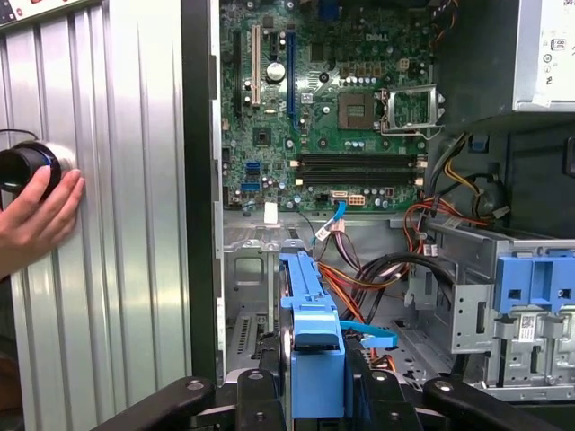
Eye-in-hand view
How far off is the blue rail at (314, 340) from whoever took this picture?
~13.0 centimetres
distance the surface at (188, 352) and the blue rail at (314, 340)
~37.9 centimetres
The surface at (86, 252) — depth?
~44.1 centimetres
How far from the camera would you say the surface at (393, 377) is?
~10.8 centimetres
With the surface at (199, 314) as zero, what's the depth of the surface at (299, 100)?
~13.7 centimetres
